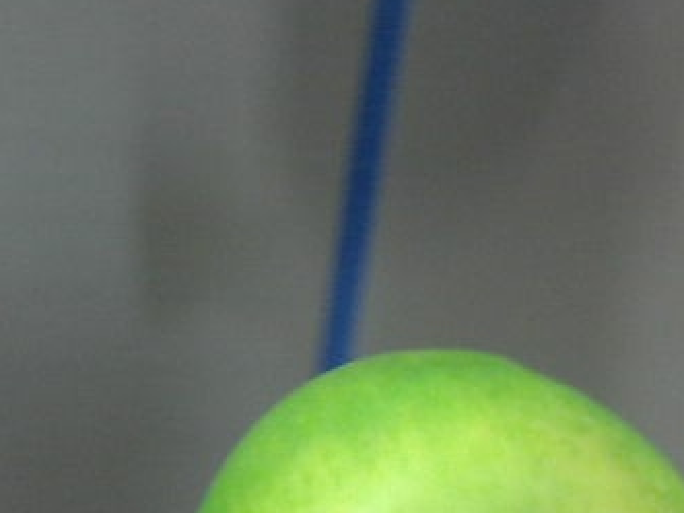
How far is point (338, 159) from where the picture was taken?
0.269 m
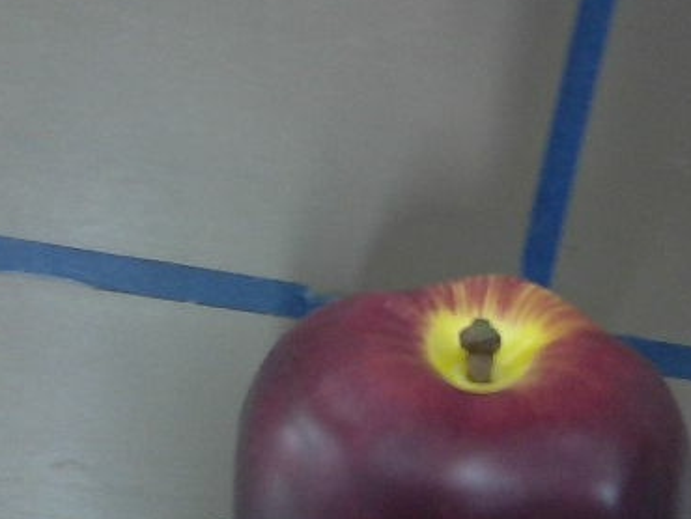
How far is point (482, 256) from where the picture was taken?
0.237 m
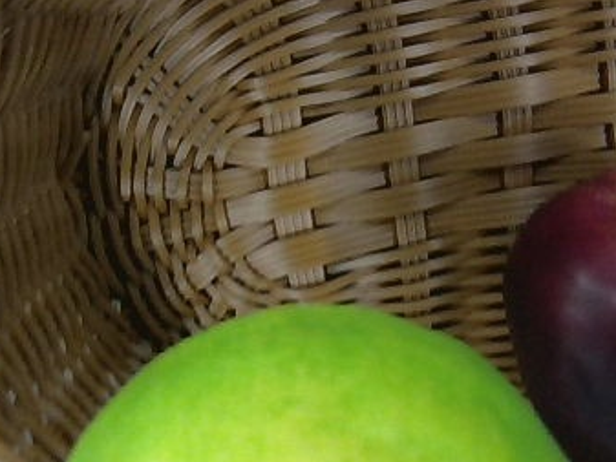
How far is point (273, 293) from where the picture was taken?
0.249 m
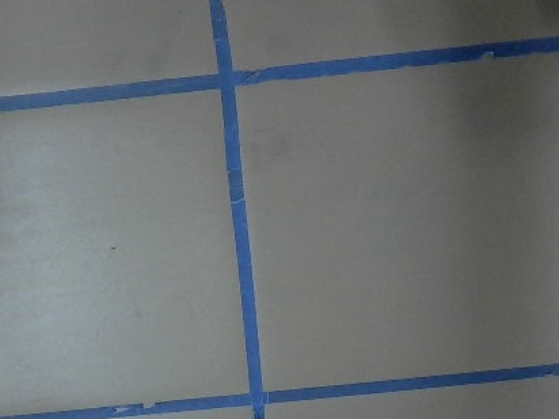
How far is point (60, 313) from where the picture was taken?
0.456 m
